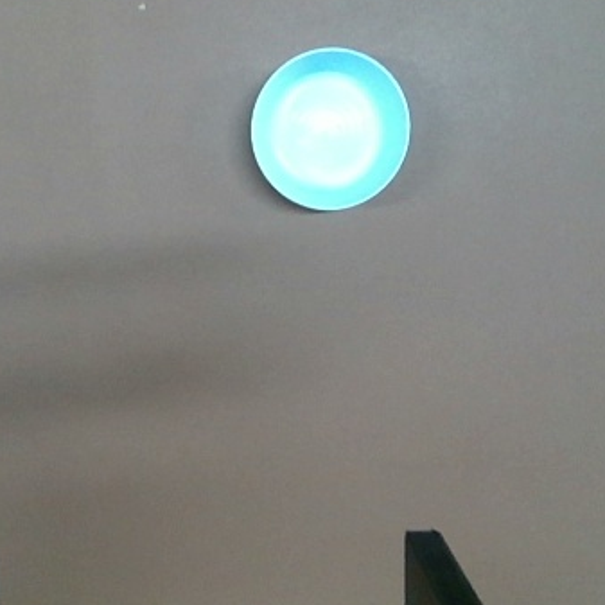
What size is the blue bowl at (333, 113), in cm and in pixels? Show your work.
Physical span ≈ 12.3 cm
Edge pixels: (331, 49), (331, 209)
Apparent span = 209 − 49 = 160 px
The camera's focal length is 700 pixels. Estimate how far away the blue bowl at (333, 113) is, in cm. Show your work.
Depth = focal length × physical span ÷ apparent span = 700 × 12.3 ÷ 160 = 53.8 cm
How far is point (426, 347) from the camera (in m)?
0.598
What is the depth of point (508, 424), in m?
0.609
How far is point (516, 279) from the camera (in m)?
0.583
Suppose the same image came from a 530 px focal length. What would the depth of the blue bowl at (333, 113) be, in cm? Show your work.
Depth = focal length × physical span ÷ apparent span = 530 × 12.3 ÷ 160 = 40.7 cm
